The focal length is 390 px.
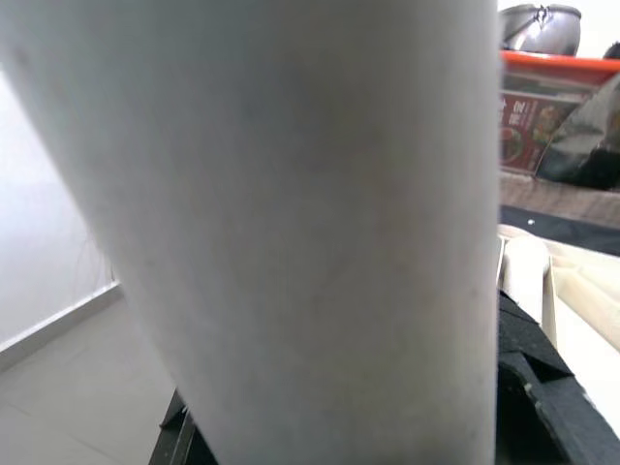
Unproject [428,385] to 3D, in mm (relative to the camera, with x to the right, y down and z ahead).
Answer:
(16, 21, 52)

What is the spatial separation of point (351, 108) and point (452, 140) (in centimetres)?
1.2

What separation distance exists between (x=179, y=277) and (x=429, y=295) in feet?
0.099

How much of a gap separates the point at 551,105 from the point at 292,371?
114.7cm

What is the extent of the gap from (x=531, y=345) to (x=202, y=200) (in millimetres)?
69

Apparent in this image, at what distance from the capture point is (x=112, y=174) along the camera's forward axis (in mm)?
44

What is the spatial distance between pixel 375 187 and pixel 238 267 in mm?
18

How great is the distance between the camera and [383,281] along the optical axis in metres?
0.046

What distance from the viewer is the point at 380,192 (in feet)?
0.143

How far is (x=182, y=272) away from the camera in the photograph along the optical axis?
4.7 cm

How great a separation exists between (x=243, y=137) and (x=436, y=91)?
21mm

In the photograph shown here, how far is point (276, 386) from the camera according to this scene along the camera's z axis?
0.051 metres

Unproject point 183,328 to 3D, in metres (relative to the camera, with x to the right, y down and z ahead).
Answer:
(-0.016, 0.013, 0.051)

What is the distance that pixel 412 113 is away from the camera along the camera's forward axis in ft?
0.139

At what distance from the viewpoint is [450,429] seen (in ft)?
0.187

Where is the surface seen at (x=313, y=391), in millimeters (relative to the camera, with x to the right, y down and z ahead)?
(0, 22, 51)

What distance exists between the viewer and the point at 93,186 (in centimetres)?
4.5

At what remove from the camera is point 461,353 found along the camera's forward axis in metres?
0.052
